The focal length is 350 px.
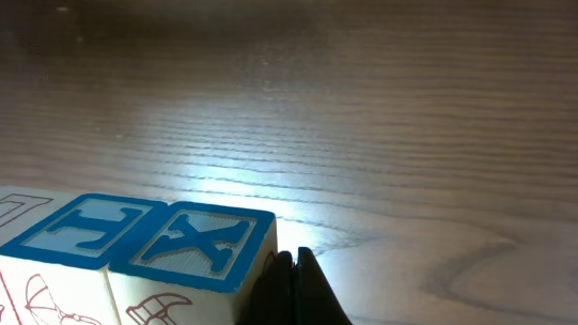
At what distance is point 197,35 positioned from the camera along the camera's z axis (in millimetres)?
191

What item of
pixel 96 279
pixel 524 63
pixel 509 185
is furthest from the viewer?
pixel 509 185

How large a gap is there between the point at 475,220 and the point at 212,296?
18.6cm

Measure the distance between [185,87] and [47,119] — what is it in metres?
0.09

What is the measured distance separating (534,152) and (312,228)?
0.447ft

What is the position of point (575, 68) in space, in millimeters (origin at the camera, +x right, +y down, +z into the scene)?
(153, -50, 184)

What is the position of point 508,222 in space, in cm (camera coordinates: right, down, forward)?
(13.3, 3.7, 21.2)

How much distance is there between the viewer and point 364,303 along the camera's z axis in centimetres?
23.5

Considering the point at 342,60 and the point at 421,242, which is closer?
the point at 342,60

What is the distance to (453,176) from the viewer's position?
20.6 centimetres

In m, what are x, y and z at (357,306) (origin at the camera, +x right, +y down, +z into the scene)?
(0.046, 0.097, 0.236)

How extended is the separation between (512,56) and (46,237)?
0.730 feet

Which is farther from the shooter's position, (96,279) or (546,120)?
(546,120)

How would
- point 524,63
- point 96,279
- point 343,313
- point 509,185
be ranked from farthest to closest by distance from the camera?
1. point 509,185
2. point 524,63
3. point 96,279
4. point 343,313

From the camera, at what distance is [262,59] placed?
0.19 metres

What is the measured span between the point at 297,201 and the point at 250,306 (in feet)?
0.50

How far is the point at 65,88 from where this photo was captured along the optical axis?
20.5 centimetres

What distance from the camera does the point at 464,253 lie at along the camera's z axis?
0.22m

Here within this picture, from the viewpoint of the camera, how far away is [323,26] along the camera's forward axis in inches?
7.32

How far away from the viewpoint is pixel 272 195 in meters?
0.22

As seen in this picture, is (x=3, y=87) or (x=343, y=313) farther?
(x=3, y=87)

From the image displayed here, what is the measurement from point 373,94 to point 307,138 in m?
0.04

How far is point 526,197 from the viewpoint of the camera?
20.7cm
